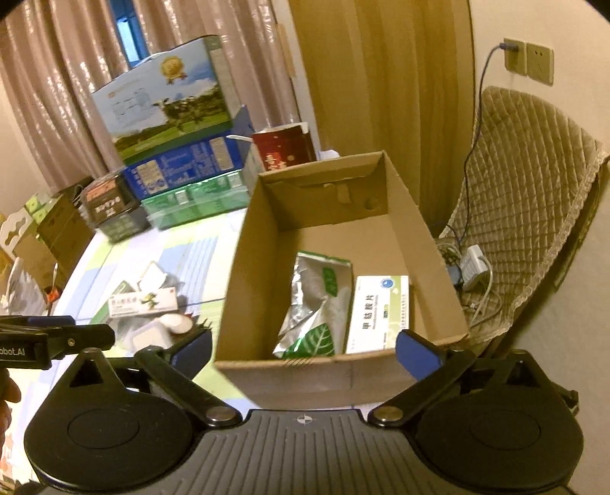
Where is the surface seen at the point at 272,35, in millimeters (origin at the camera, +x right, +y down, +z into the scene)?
(-148, -1122, 1080)

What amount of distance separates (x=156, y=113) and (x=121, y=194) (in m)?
0.24

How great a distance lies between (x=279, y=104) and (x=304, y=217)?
114.9cm

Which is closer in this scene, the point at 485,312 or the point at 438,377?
the point at 438,377

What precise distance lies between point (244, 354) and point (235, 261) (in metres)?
0.10

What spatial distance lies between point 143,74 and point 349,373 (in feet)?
1.92

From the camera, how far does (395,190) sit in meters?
0.40

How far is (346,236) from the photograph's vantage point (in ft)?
1.61

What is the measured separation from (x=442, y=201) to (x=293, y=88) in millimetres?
946

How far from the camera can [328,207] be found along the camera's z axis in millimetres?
494

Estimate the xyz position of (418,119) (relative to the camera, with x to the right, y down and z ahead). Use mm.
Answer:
(338, -411, 700)

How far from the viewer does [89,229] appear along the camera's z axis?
1.29 metres

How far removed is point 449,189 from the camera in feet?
2.87

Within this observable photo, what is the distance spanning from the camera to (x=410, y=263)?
38.9 cm

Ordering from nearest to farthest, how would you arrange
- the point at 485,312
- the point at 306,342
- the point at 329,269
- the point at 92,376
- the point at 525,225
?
the point at 92,376, the point at 306,342, the point at 329,269, the point at 525,225, the point at 485,312

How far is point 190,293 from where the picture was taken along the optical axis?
48.1 cm

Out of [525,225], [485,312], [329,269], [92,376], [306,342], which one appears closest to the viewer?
[92,376]

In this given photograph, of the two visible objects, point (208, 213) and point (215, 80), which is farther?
point (208, 213)

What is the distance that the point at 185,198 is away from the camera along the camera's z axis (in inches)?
23.42

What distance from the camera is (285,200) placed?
485 mm

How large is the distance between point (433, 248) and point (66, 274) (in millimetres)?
1485

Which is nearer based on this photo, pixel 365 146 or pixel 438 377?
pixel 438 377

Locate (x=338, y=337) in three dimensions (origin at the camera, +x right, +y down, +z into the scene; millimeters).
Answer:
(44, 91, 333)
